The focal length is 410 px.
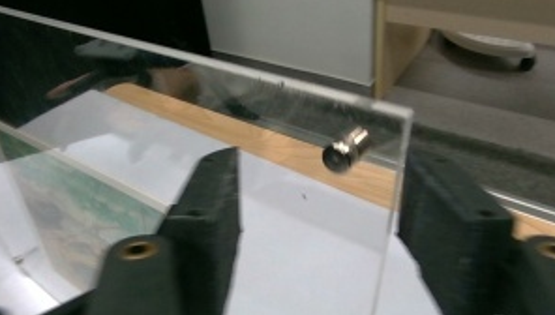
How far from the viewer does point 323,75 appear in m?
1.567

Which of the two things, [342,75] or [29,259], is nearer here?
[29,259]

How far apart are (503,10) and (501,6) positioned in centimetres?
1.2

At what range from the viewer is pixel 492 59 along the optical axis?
5.413ft

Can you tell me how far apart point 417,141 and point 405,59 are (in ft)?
1.465

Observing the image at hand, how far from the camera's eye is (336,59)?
1.493m

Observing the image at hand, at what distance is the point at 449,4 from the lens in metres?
1.186

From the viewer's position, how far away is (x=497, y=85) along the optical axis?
1510mm

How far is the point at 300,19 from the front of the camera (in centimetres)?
145.2

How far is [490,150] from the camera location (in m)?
1.276

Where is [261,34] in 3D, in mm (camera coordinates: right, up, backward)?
(-60, 478, -1580)

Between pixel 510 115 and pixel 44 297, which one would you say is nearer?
pixel 44 297

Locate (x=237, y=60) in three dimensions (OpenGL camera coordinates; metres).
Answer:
(-0.170, 0.411, -1.735)

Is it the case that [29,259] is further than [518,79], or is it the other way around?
[518,79]

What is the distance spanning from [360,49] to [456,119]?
0.413 metres

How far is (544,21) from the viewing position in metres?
1.082

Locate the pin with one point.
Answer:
[345, 149]

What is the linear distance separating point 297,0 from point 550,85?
0.981 metres
